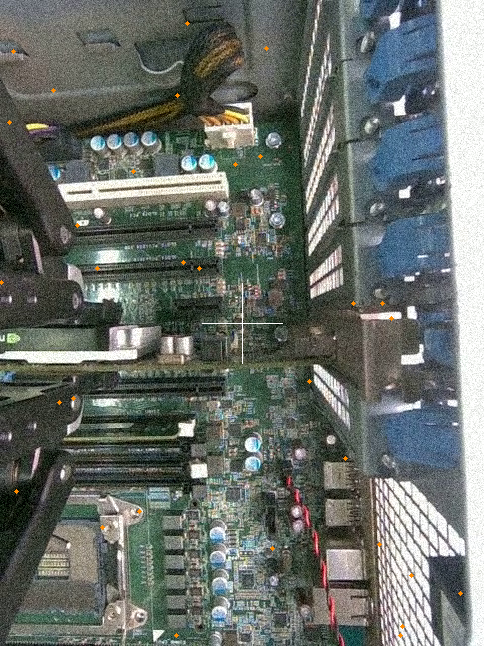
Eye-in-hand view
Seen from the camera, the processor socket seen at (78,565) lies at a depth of 21.3 centimeters.
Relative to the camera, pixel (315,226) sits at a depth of 16.2 centimeters.
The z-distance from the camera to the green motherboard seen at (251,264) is 20.7 centimeters.
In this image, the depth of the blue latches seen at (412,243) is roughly 8.4 centimeters.
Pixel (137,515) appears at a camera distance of 21.1 centimeters.
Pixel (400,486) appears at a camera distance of 13.0 centimeters.
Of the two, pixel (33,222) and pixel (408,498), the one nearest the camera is pixel (33,222).
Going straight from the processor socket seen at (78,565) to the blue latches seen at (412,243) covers 23.2 centimeters.
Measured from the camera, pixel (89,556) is 21.2 centimeters away.
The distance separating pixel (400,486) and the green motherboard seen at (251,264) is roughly 12.3 centimeters.
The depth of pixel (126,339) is 13.5 centimeters.
